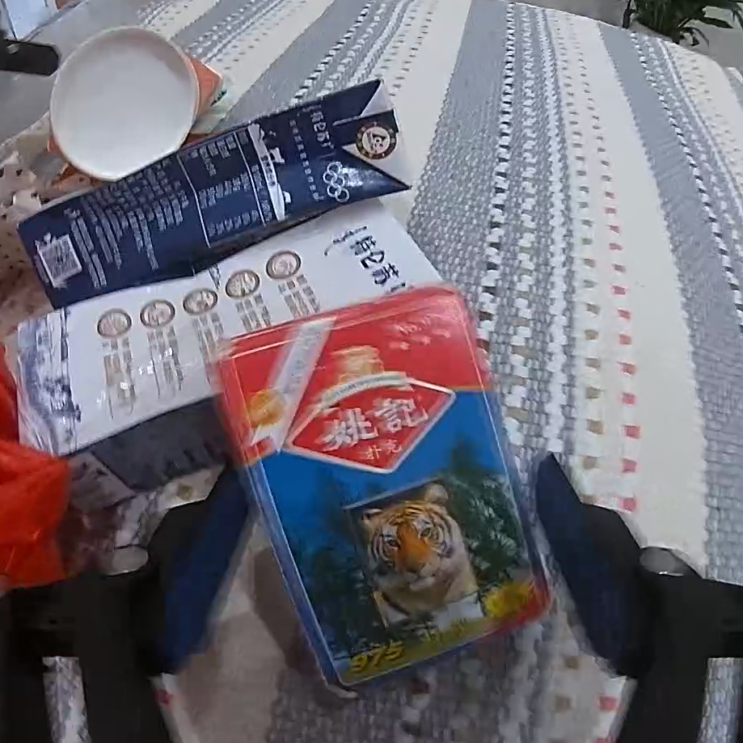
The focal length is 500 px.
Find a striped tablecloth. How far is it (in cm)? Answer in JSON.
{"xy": [642, 301], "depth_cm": 18.5}
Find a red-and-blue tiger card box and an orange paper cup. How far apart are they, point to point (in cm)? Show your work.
Red-and-blue tiger card box: pixel (383, 462), depth ≈ 9.9 cm
Orange paper cup: pixel (124, 99), depth ≈ 13.7 cm
Offset across the image ≈ 14.0 cm
Depth offset = 13.7 - 9.9 = 3.8 cm
Straight-line distance = √(offset across the image² + depth offset²) = √(14.0² + 3.8²) = 14.5 cm
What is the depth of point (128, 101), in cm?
13.8
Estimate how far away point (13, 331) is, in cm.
16.9
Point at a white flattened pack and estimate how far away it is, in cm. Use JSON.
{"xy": [238, 317], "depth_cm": 14.2}
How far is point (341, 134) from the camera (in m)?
0.154
